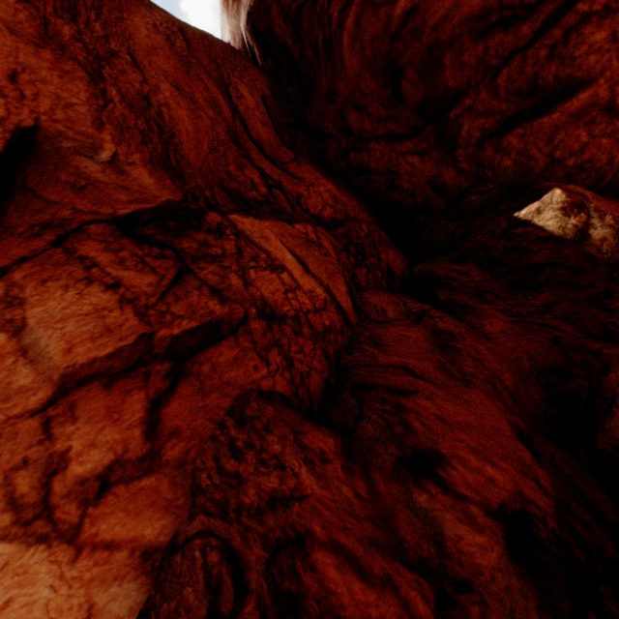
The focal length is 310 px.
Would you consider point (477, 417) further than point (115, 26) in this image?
No

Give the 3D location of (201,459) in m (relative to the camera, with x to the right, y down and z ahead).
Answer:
(-1.07, 1.49, 3.06)

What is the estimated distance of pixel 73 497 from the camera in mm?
2668

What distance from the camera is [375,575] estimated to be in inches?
83.9

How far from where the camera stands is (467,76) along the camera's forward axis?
23.2ft

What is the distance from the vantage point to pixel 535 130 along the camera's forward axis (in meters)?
7.09

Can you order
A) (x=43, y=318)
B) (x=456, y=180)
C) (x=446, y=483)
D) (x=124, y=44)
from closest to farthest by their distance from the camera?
1. (x=446, y=483)
2. (x=43, y=318)
3. (x=124, y=44)
4. (x=456, y=180)

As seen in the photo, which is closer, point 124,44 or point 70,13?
point 70,13

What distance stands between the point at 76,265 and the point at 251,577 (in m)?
3.74

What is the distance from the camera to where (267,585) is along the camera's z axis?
211 centimetres

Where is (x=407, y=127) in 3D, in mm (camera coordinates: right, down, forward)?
(2699, -5012, 8508)

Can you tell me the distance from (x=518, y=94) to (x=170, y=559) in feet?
32.3

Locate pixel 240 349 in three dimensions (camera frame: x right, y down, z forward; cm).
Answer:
(-87, 51, 392)

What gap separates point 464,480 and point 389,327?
3238mm

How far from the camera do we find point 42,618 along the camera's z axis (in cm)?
234

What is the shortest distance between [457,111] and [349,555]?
360 inches

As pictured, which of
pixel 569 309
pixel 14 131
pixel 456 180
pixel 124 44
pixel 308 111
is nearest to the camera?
pixel 14 131

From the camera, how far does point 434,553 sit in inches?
100.0

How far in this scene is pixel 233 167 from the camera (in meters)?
6.52

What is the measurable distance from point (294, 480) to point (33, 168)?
17.5 ft

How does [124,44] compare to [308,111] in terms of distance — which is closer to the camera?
[124,44]

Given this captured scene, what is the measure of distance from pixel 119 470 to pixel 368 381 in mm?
2901

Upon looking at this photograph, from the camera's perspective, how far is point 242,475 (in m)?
2.89
